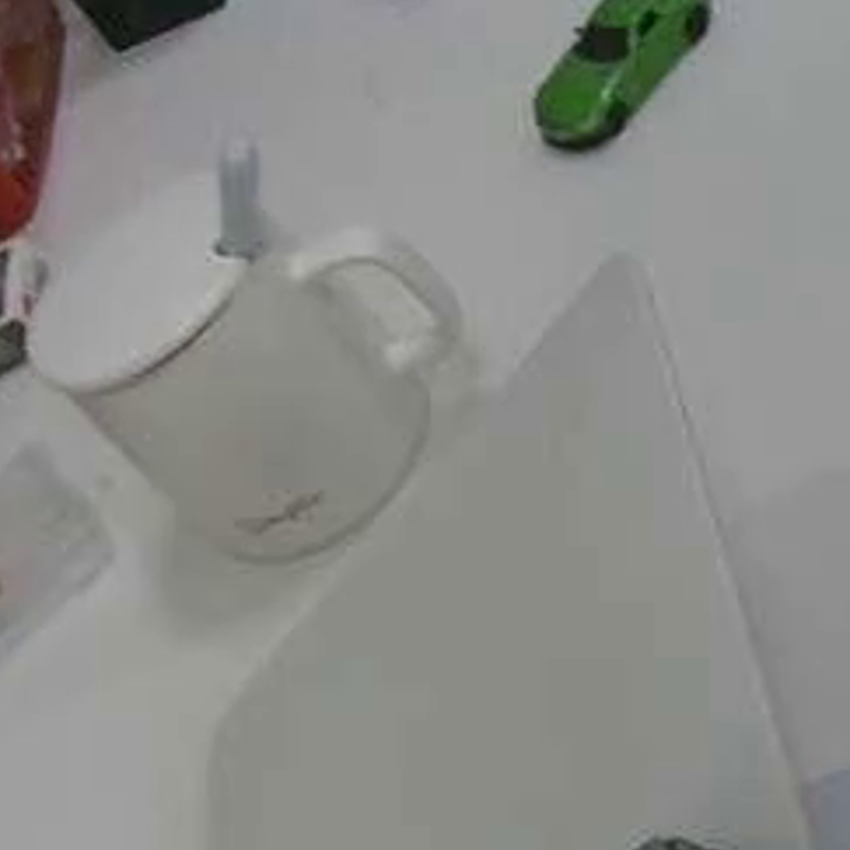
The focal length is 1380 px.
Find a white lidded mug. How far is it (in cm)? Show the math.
Location: (250, 390)
Endpoints: (131, 213), (397, 491)
Size in the image = √((397 − 131)² + (491 − 213)²) = 385 px
Physical size ≈ 11.7 cm
Depth = focal length × physical size / size in the image = 1380 × 11.7 / 385 = 41.9 cm
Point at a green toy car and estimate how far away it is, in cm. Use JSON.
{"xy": [627, 50], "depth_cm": 49.2}
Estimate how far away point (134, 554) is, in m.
0.493
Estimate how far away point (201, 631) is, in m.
0.456
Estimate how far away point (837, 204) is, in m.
0.435
